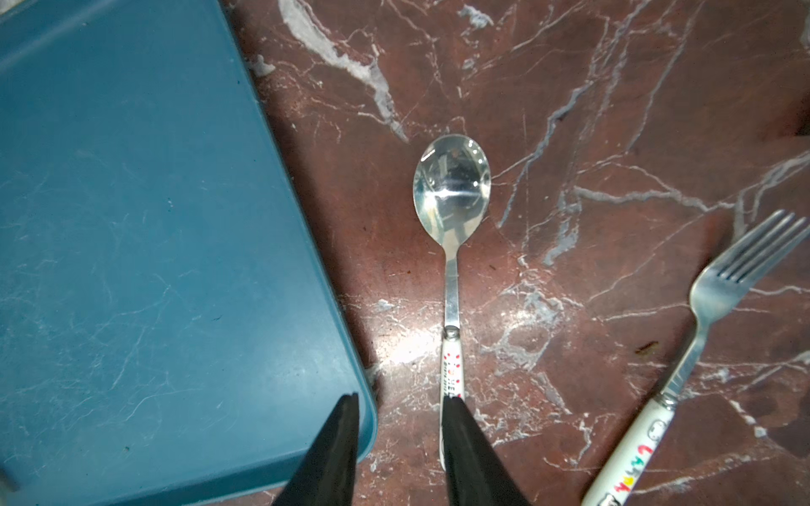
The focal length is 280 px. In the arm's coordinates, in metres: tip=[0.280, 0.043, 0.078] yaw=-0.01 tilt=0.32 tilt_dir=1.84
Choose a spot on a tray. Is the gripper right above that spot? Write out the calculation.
Tray: pixel (181, 364)
Where the gripper would land: (411, 324)
Error right in the image: about -0.140 m
Error up in the image: about -0.028 m
Image right, in the arm's axes = (cos(yaw), sin(yaw)) = (cos(-0.01), sin(-0.01)) = (1.000, -0.010)
Image up, in the arm's axes = (-sin(yaw), cos(yaw)) = (0.010, 1.000)
Move = error right * image right + error up * image up = -0.140 * (1.000, -0.010) + (-0.028) * (0.010, 1.000) = (-0.140, -0.027) m
Goal = tip + move = (0.280, 0.043) + (-0.140, -0.027) = (0.140, 0.016) m
Length of the move = sqrt((-0.140)^2 + (-0.027)^2) = 0.143 m
Lined up (within 0.02 m)? 0.143 >= 0.02, so no
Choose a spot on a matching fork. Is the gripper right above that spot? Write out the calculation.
Matching fork: pixel (713, 296)
Where the gripper would land: (411, 324)
Error right in the image: about 0.152 m
Error up in the image: about 0.022 m
Image right, in the arm's axes = (cos(yaw), sin(yaw)) = (cos(-0.01), sin(-0.01)) = (1.000, -0.010)
Image up, in the arm's axes = (-sin(yaw), cos(yaw)) = (0.010, 1.000)
Move = error right * image right + error up * image up = 0.152 * (1.000, -0.010) + 0.022 * (0.010, 1.000) = (0.152, 0.020) m
Goal = tip + move = (0.280, 0.043) + (0.152, 0.020) = (0.432, 0.063) m
Length of the move = sqrt(0.152^2 + 0.020^2) = 0.153 m
Lined up (within 0.02 m)? 0.153 >= 0.02, so no
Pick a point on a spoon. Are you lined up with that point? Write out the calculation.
Spoon: pixel (451, 178)
Where the gripper would land: (411, 324)
Error right in the image: about 0.018 m
Error up in the image: about 0.074 m
Image right, in the arm's axes = (cos(yaw), sin(yaw)) = (cos(-0.01), sin(-0.01)) = (1.000, -0.010)
Image up, in the arm's axes = (-sin(yaw), cos(yaw)) = (0.010, 1.000)
Move = error right * image right + error up * image up = 0.018 * (1.000, -0.010) + 0.074 * (0.010, 1.000) = (0.019, 0.074) m
Goal = tip + move = (0.280, 0.043) + (0.019, 0.074) = (0.299, 0.117) m
Length of the move = sqrt(0.019^2 + 0.074^2) = 0.076 m
Lined up (within 0.02 m)? 0.076 >= 0.02, so no
